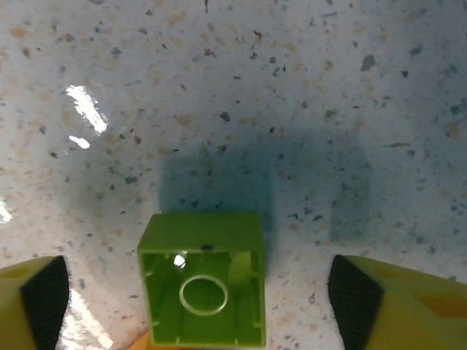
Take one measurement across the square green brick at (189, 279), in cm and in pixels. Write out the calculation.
Physical span: about 3.1 cm
Edge pixels: (143, 280), (264, 279)
Apparent span = sqrt((264 - 143)^2 + (280 - 279)^2) = 121 px
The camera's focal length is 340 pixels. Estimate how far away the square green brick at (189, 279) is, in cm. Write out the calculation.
Distance = focal length * physical span / apparent span = 340 * 3.1 / 121 = 8.7 cm
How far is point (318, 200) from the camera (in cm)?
10.0
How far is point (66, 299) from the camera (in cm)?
9.0
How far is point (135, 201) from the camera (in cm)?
10.6
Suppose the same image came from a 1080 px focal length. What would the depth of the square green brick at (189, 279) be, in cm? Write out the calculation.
Distance = focal length * physical span / apparent span = 1080 * 3.1 / 121 = 27.7 cm
